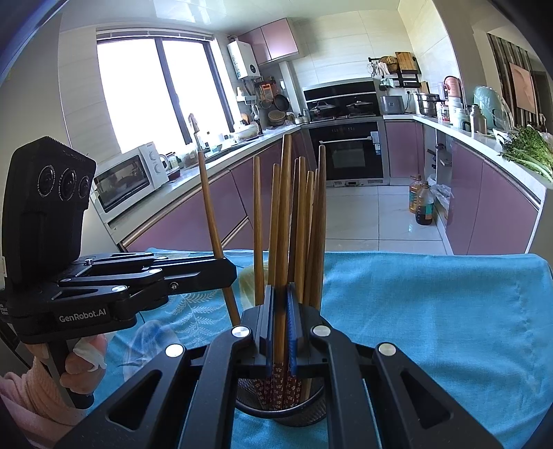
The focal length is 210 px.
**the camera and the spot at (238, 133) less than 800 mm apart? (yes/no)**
No

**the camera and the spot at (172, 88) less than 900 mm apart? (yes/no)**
No

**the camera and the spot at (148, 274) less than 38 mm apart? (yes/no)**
No

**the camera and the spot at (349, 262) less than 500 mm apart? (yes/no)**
Yes

